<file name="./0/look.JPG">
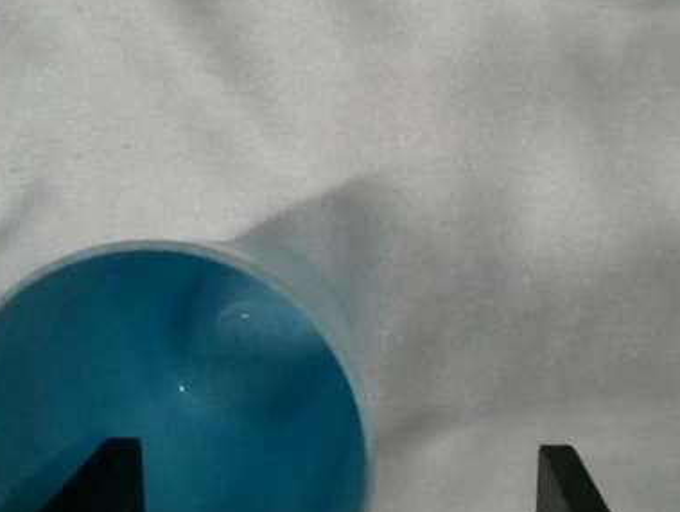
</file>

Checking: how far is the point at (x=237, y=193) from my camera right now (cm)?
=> 19.8 cm
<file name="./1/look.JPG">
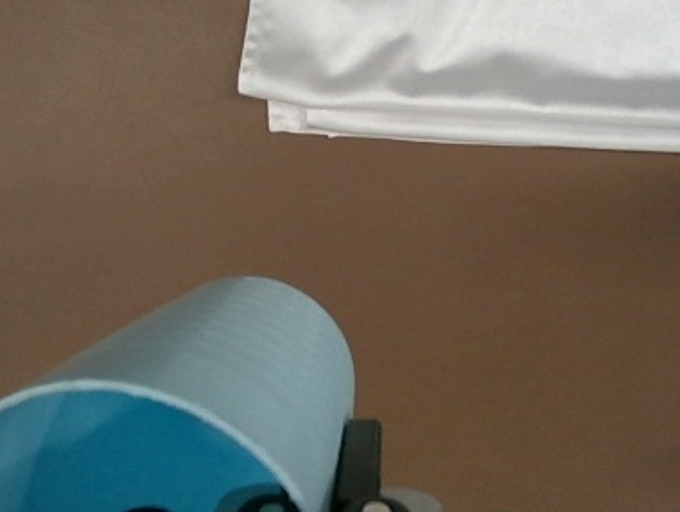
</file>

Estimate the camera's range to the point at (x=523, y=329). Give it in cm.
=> 54.5 cm
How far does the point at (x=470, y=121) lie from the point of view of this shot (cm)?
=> 50.1 cm
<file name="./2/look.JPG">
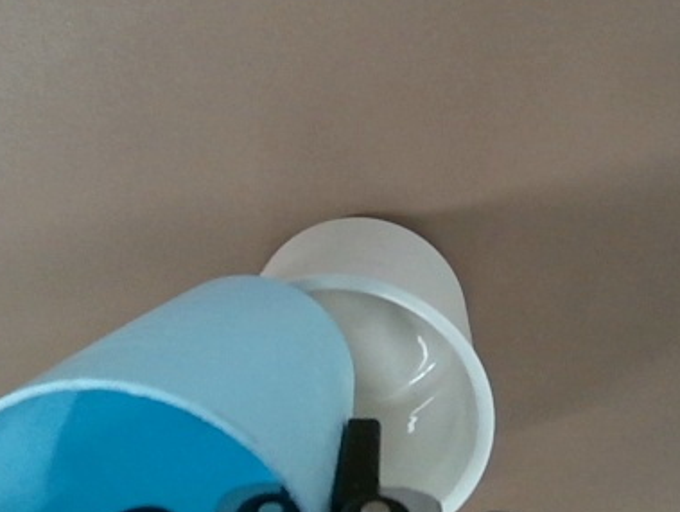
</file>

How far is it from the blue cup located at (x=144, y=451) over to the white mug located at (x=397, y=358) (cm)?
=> 11.5 cm
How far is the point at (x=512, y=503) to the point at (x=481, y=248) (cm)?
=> 11.8 cm
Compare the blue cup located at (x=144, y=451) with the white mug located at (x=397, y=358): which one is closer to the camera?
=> the blue cup
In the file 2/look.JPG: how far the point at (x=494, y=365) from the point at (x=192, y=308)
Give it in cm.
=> 16.9 cm
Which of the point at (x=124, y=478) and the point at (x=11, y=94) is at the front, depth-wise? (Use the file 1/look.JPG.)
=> the point at (x=124, y=478)
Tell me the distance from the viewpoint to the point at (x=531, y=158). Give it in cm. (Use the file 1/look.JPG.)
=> 50.8 cm
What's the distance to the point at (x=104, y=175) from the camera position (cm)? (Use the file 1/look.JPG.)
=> 55.5 cm
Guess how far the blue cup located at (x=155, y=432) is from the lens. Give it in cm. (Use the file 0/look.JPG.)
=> 18.9 cm
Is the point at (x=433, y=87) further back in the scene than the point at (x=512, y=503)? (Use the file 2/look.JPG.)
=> no
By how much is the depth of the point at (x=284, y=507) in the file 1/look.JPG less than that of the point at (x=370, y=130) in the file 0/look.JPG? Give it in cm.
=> 7.1 cm
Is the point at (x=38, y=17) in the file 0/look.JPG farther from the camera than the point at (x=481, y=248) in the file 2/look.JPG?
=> no
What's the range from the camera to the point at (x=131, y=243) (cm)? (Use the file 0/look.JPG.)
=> 19.4 cm
